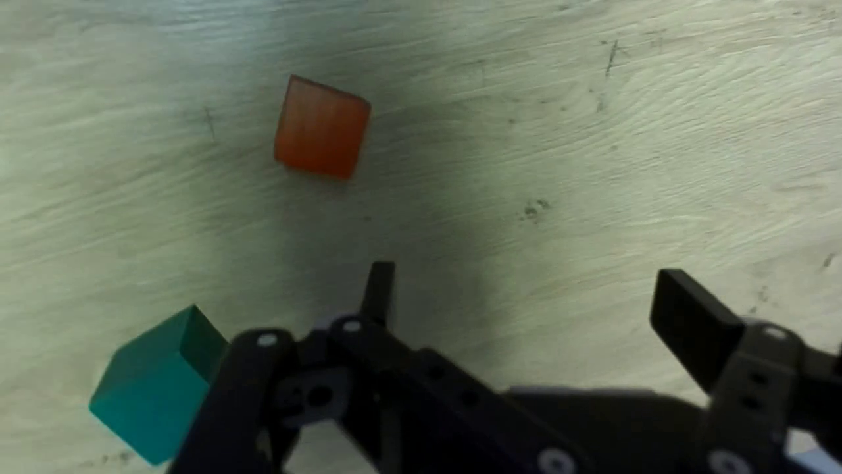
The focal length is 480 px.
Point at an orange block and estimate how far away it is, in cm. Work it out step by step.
Pixel: (323, 122)
Edge pixels: (280, 117), (362, 140)
Apparent size = √((362 − 280)² + (140 − 117)²) = 85 px
Real size ≈ 3.8 cm
Distance from the camera = focal length × real size ÷ apparent size = 480 × 3.8 ÷ 85 = 21.5 cm
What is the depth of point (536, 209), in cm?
32.3
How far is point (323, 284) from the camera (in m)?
0.300
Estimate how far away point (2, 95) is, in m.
0.224
